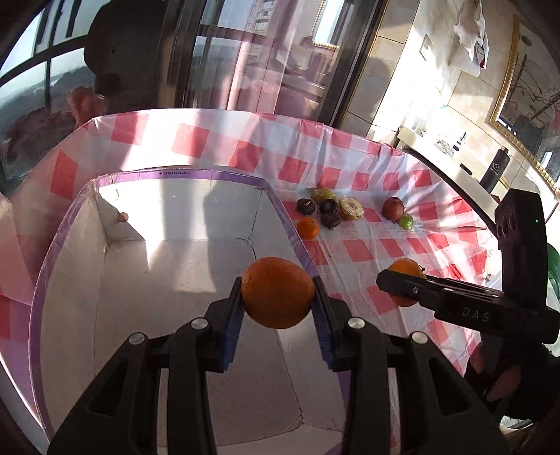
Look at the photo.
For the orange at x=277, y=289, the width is 3.8 cm.
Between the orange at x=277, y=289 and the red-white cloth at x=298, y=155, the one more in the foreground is the orange.
